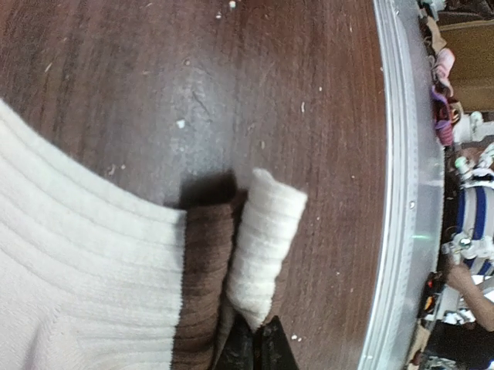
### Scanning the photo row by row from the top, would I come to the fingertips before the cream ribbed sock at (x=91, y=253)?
No.

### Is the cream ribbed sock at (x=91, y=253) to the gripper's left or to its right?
From what I can see, left.

